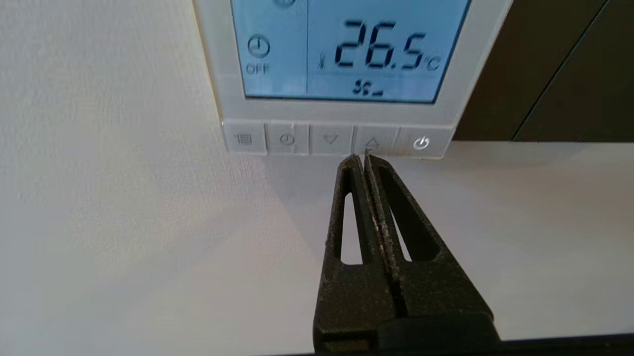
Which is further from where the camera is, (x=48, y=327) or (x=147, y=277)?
(x=48, y=327)

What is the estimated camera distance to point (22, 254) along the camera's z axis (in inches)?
7.75

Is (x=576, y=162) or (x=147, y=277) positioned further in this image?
(x=147, y=277)

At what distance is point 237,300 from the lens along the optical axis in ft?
0.819

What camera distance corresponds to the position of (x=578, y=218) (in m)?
0.188

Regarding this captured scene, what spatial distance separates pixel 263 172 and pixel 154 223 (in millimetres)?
79

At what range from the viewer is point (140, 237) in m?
0.192

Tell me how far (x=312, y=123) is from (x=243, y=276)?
0.507ft

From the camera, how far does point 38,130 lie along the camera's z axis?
0.134 m

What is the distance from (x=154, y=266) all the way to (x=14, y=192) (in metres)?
0.087

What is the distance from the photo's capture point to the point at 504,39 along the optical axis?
9.8cm

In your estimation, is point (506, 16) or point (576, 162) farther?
point (576, 162)

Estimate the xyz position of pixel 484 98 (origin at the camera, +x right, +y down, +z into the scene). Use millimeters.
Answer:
(60, -30, 114)

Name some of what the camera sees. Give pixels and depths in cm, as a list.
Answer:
- up-arrow button [375,142]: 11.6 cm
- panel [212,74]: 9.8 cm

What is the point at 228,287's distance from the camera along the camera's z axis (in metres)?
0.237

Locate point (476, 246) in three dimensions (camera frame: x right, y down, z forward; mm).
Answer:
(103, 43, 208)

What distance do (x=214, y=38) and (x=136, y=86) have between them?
0.164ft

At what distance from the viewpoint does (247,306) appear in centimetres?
25.6
